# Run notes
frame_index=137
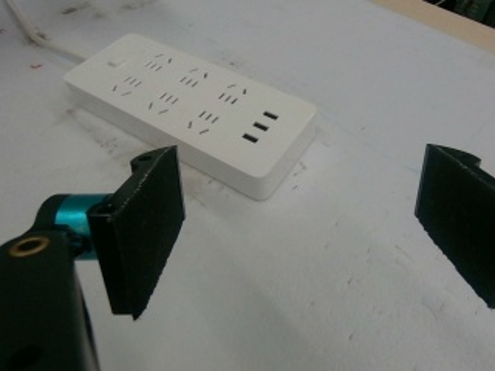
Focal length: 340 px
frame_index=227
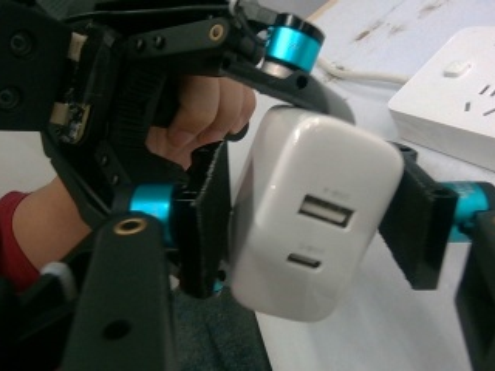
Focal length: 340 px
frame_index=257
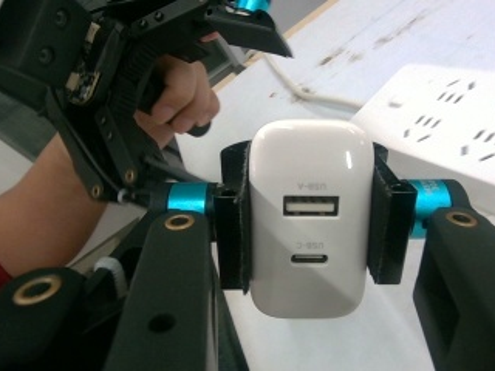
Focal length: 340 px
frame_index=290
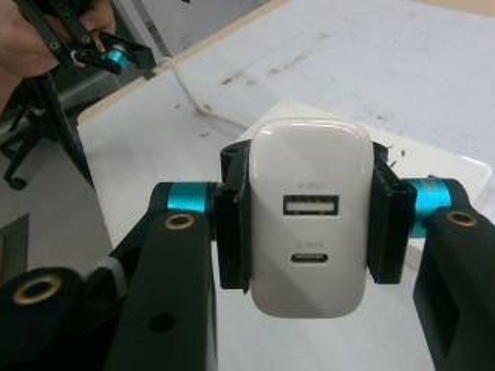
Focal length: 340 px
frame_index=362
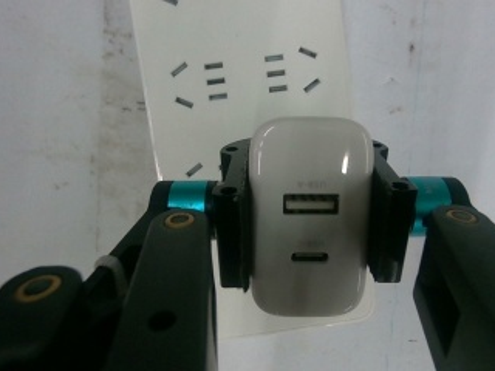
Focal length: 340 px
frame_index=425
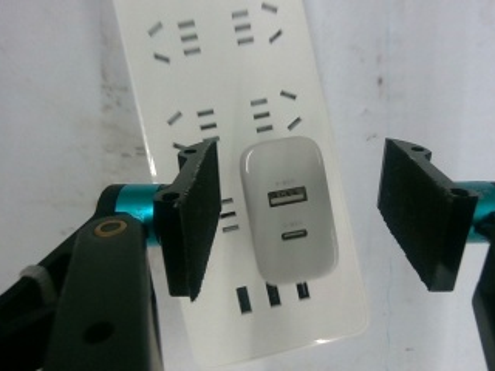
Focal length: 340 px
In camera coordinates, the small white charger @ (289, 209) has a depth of 6.2 inches.
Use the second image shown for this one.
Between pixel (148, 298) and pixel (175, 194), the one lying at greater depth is pixel (175, 194).
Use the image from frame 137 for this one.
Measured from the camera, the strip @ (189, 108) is 10.7 inches away.
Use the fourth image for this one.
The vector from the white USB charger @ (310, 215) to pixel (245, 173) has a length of 0.9 inches.
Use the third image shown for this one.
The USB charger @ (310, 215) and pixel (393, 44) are 13.5 inches apart.
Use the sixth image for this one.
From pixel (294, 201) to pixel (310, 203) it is 0.3 inches.
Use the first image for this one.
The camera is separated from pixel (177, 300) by 8.4 inches.
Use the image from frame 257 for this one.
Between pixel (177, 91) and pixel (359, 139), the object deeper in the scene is pixel (177, 91).
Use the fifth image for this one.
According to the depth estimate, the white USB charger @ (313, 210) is 3.8 inches from the camera.
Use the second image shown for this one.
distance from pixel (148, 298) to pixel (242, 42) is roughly 3.4 inches
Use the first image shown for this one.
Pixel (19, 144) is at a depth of 12.0 inches.
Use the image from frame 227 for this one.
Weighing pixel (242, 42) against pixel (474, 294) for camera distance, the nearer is pixel (474, 294).
